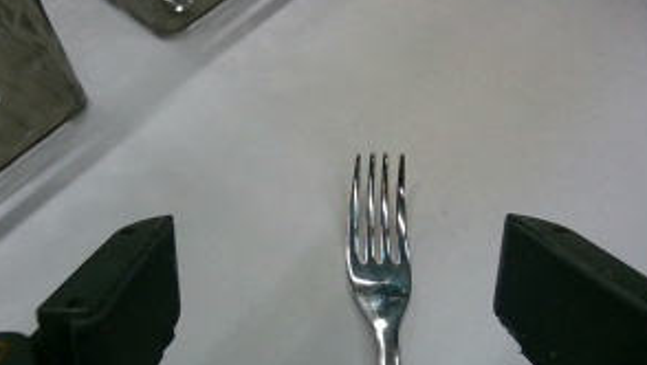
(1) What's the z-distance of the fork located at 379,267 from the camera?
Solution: Roughly 184 millimetres
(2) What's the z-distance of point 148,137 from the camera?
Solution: Roughly 209 millimetres
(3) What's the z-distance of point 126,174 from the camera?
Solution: Roughly 198 millimetres
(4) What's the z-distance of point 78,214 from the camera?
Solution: Roughly 186 millimetres
